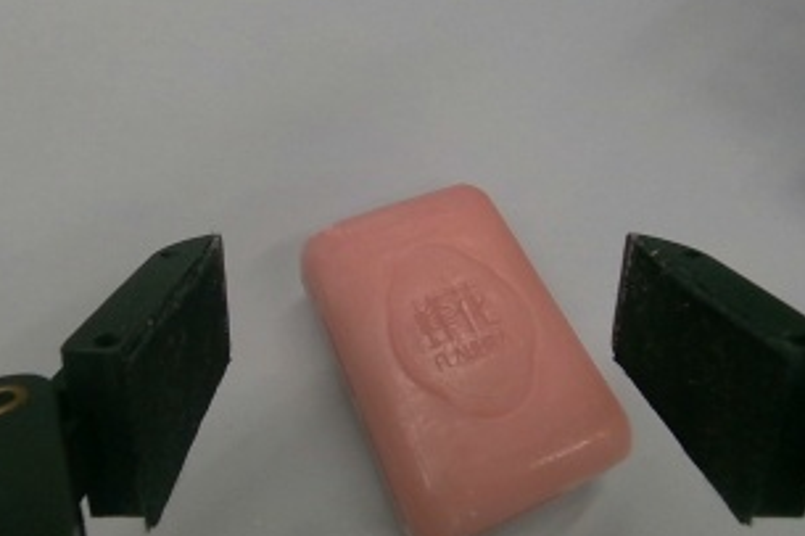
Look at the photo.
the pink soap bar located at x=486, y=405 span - 7.5 centimetres
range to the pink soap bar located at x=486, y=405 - 12.0 centimetres
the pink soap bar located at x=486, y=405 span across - 5.1 centimetres
